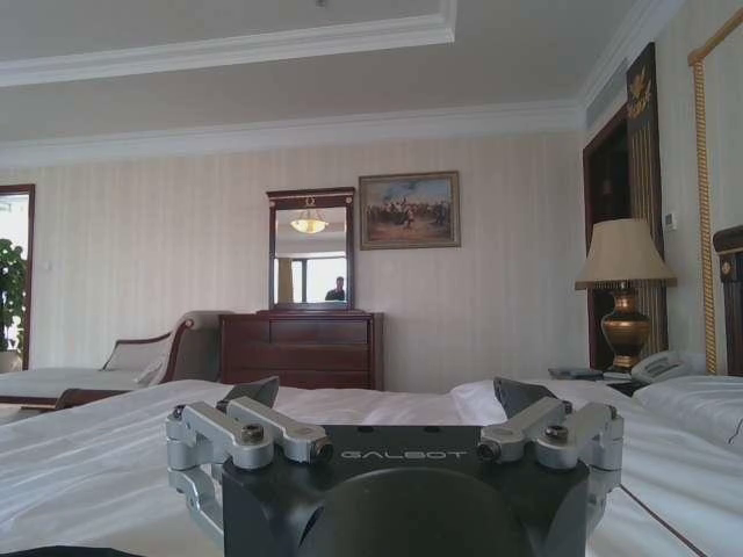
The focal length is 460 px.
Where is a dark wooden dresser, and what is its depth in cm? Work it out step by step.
Position in the image: (314, 348)
Opposite edges: (221, 350), (381, 350)
Apparent size = 381 - 221 = 160 px
Physical size ≈ 114.6 cm
Distance from the camera = focal length · physical size / apparent size = 460 · 114.6 / 160 = 329.5 cm
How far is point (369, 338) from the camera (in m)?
3.101
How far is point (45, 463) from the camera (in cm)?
86.2
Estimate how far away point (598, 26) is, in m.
2.517
